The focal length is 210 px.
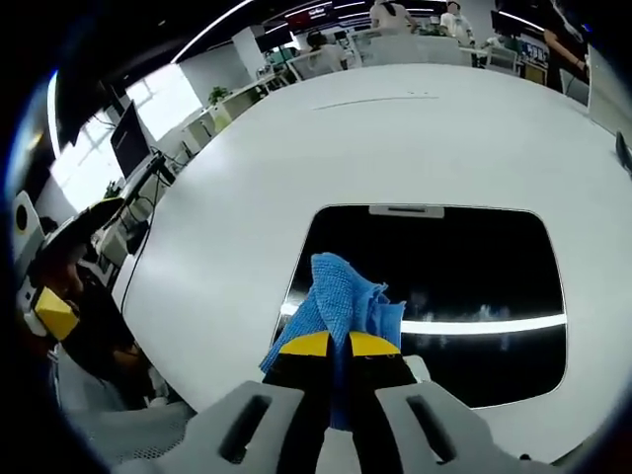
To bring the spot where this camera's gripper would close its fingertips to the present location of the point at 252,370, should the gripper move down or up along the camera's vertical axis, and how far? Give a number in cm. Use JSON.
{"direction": "down", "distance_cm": 5.1}

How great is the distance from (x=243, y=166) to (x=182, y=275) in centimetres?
23.3

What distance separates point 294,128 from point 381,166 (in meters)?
0.263

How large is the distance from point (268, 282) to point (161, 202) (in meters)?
0.568

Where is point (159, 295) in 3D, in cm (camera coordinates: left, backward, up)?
(25.3, -23.2, -8.5)

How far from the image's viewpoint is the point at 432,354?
0.342 ft

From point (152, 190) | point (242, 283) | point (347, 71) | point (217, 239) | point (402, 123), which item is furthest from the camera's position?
point (152, 190)

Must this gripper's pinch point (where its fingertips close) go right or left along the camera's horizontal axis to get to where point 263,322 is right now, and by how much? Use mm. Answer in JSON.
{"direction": "left", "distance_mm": 64}

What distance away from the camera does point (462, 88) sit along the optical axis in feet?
1.173

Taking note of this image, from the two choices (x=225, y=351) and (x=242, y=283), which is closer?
(x=225, y=351)

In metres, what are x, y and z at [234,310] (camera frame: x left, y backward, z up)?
(0.087, -0.176, -0.067)

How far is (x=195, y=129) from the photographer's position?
332.0cm

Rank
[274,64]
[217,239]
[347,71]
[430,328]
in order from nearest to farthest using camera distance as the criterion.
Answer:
[430,328]
[217,239]
[347,71]
[274,64]

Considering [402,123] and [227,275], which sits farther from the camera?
[402,123]

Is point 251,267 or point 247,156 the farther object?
point 247,156

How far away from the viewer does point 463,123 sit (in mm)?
247

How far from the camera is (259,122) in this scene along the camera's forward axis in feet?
1.784

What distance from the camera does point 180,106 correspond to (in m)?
3.043

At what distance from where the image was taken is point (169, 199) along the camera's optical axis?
0.459 m

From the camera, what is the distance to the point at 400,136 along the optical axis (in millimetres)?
261

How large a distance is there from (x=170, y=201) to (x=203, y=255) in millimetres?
352

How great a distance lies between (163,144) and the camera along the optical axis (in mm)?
3080

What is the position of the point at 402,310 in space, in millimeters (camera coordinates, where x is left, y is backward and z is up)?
(-46, -114, -42)

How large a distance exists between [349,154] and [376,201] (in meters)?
0.107

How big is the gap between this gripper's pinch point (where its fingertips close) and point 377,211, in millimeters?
106

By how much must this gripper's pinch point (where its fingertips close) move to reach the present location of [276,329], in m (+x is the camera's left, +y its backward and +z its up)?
(0.050, -0.023, -0.015)

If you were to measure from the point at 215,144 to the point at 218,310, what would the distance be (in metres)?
0.645
